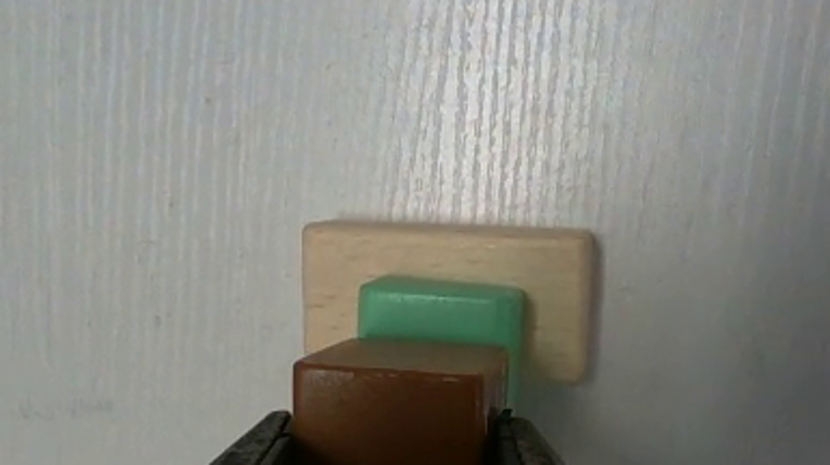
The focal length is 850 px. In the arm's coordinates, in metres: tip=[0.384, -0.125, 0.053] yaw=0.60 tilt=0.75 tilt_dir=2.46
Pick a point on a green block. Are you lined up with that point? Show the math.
Green block: pixel (399, 306)
Spot straight below the gripper: (399, 436)
Offset right in the picture ≈ -0.005 m
Offset up in the picture ≈ 0.021 m
Picture right, in the arm's axes = (cos(yaw), sin(yaw)) = (cos(0.60), sin(0.60)) = (0.825, 0.565)
Picture up, in the arm's axes = (-sin(yaw), cos(yaw)) = (-0.565, 0.825)
Move = offset right × picture right + offset up × picture up = -0.005 × (0.825, 0.565) + 0.021 × (-0.565, 0.825) = (-0.016, 0.015) m
Goal = tip + move = (0.384, -0.125) + (-0.016, 0.015) = (0.368, -0.110) m
Distance to move = √((-0.016)² + 0.015²) = 0.022 m
Lined up (within 0.02 m)? 0.022 ≥ 0.02, so no
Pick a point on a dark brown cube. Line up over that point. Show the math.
Dark brown cube: pixel (391, 414)
Spot straight below the gripper: (399, 436)
Offset right in the picture ≈ 0.004 m
Offset up in the picture ≈ 0.009 m
Picture right, in the arm's axes = (cos(yaw), sin(yaw)) = (cos(0.60), sin(0.60)) = (0.825, 0.565)
Picture up, in the arm's axes = (-sin(yaw), cos(yaw)) = (-0.565, 0.825)
Move = offset right × picture right + offset up × picture up = 0.004 × (0.825, 0.565) + 0.009 × (-0.565, 0.825) = (-0.002, 0.010) m
Goal = tip + move = (0.384, -0.125) + (-0.002, 0.010) = (0.382, -0.115) m
Distance to move = √((-0.002)² + 0.010²) = 0.010 m
Already lined up (within 0.02 m)? 0.010 < 0.02, so yes
